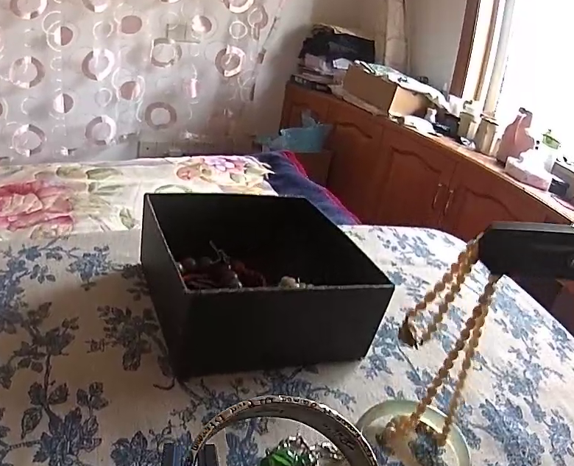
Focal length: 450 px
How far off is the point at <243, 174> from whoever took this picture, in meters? About 1.45 metres.
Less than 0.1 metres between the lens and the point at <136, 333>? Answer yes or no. No.
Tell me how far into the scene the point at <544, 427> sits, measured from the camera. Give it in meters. About 0.27 metres.
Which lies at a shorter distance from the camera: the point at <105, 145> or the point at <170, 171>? The point at <170, 171>.
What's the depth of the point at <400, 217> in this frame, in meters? About 1.78 metres.
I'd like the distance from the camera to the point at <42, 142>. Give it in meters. About 1.83 metres.
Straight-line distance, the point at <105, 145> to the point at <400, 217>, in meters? About 1.36 metres.
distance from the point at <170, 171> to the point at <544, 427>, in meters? About 1.25 metres.
